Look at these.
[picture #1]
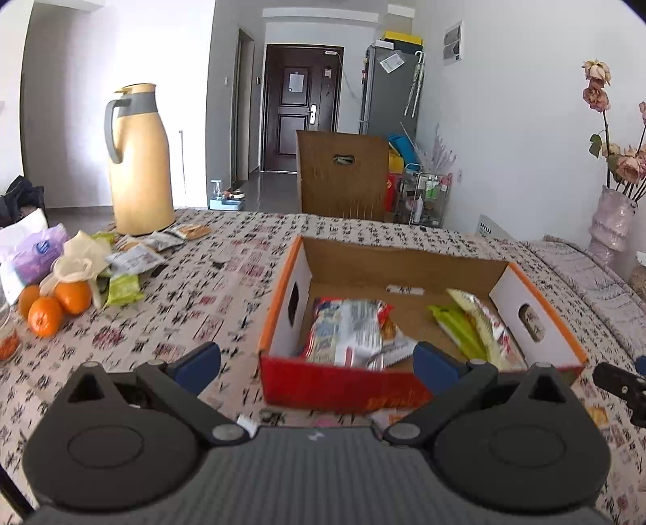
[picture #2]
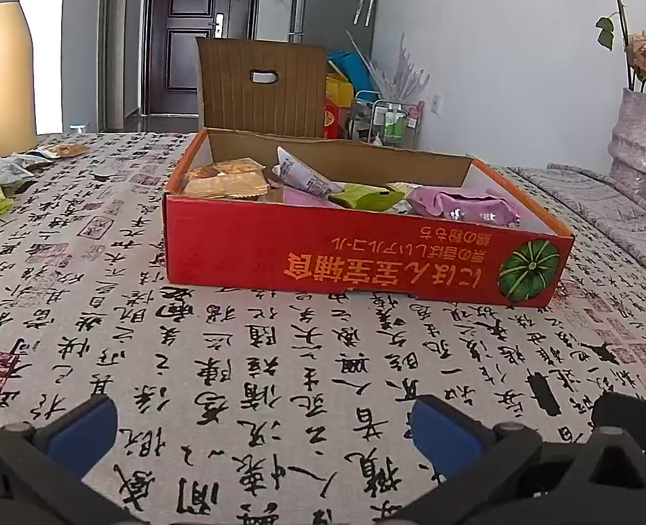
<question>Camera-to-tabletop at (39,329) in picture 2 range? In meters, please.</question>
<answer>Its depth is about 0.25 m.</answer>
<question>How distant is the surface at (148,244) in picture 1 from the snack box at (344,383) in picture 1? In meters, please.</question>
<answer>Around 0.42 m.</answer>
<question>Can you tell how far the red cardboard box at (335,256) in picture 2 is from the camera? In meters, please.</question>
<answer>Roughly 0.32 m.</answer>
